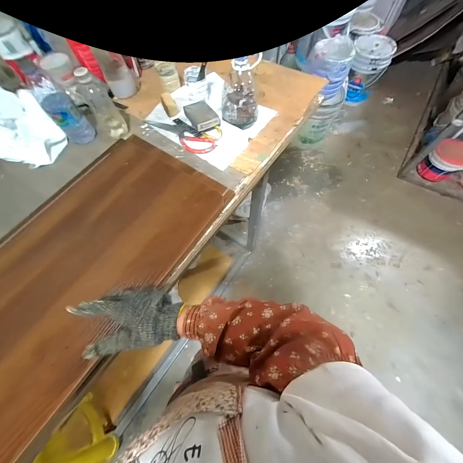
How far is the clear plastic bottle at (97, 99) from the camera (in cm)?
53.5
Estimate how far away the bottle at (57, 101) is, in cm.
54.1
